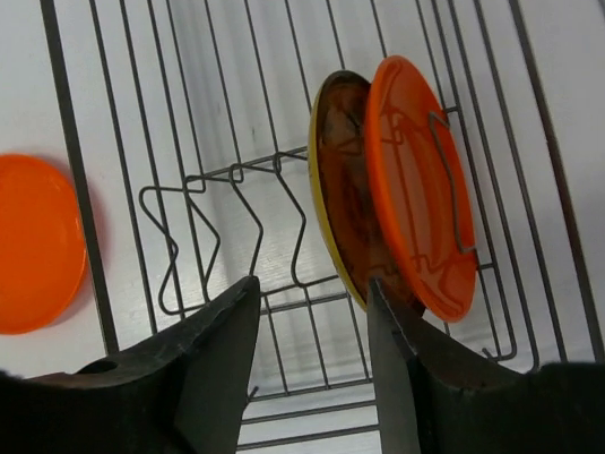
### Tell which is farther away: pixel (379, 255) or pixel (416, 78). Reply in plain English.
Seen from the camera, of pixel (379, 255) and pixel (416, 78) the further one is pixel (416, 78).

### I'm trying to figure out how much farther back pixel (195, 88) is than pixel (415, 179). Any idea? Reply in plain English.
The range offset of pixel (195, 88) beyond pixel (415, 179) is 14.5 cm.

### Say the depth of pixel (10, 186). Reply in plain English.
In this image, the depth of pixel (10, 186) is roughly 39.6 cm.

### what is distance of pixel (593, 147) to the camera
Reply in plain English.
Looking through the camera, pixel (593, 147) is about 29.4 cm away.

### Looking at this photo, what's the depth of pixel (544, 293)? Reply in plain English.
The z-distance from the camera to pixel (544, 293) is 29.7 cm.

